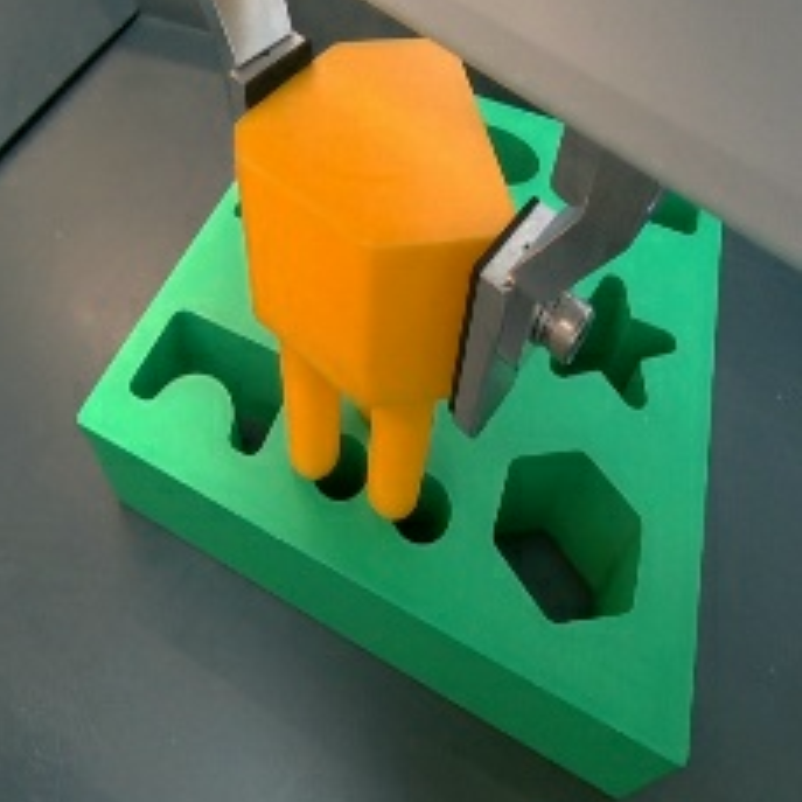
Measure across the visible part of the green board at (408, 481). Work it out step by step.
Actual span ~ 23.4 cm
Edge pixels: (103, 464), (701, 498)
Apparent span = sqrt((701 - 103)**2 + (498 - 464)**2) = 599 px
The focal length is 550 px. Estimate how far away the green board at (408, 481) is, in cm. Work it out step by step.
Depth = focal length * actual span / apparent span = 550 * 23.4 / 599 = 21.5 cm
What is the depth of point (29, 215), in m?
0.351
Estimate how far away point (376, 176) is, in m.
0.126
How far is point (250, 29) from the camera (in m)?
0.137
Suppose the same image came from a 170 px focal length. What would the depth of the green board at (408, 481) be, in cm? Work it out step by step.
Depth = focal length * actual span / apparent span = 170 * 23.4 / 599 = 6.6 cm
